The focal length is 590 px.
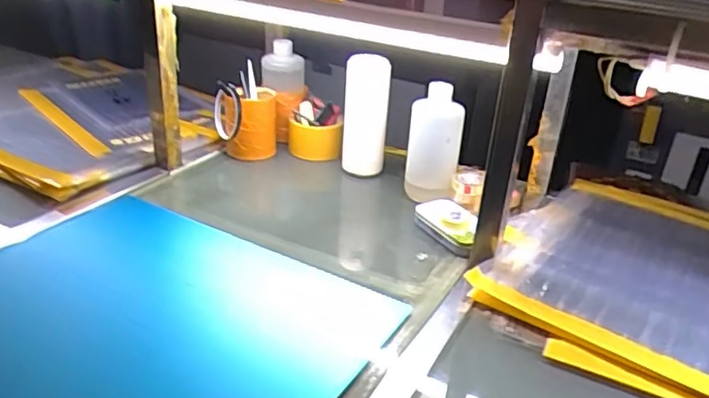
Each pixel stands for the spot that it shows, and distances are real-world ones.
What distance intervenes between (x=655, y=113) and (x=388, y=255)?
1.146 m

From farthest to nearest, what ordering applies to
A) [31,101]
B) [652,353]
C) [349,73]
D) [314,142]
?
[31,101]
[314,142]
[349,73]
[652,353]

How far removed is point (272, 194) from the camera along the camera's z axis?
887 mm

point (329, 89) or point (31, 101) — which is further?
point (31, 101)

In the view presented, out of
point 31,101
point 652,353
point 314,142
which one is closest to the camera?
point 652,353

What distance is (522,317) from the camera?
2.065ft

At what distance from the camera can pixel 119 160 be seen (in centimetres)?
85.2

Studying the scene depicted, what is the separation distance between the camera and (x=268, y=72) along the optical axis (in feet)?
3.015

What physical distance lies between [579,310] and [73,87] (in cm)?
89.7

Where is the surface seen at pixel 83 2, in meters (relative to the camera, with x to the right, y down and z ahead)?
(-0.590, -0.427, 1.291)

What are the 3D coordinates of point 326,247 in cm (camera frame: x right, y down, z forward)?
(-3.5, 6.1, 74.0)

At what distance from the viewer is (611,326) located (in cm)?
61.3

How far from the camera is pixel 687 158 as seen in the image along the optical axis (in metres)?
1.605

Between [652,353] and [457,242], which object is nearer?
[652,353]

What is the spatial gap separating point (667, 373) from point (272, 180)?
0.581 metres

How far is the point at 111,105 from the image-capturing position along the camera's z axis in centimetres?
101.2

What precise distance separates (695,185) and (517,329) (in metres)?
1.283

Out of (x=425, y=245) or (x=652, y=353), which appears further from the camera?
(x=425, y=245)

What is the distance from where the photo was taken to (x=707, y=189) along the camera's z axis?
5.364ft

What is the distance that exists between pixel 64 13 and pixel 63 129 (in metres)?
0.525

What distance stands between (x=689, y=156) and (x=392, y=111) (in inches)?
44.78

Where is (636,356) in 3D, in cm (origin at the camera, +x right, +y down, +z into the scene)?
(27.6, 15.4, 58.3)

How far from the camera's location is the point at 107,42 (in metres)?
1.300
